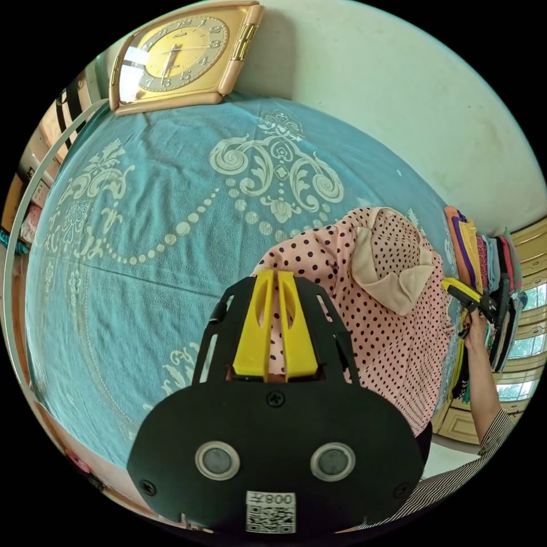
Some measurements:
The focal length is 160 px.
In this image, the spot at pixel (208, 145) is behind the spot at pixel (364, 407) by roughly 177 mm.
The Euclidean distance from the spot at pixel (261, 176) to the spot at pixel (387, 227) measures 278 mm.
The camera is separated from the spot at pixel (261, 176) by 234 mm.
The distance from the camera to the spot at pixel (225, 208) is 211 mm.
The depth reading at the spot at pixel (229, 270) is 201 mm.
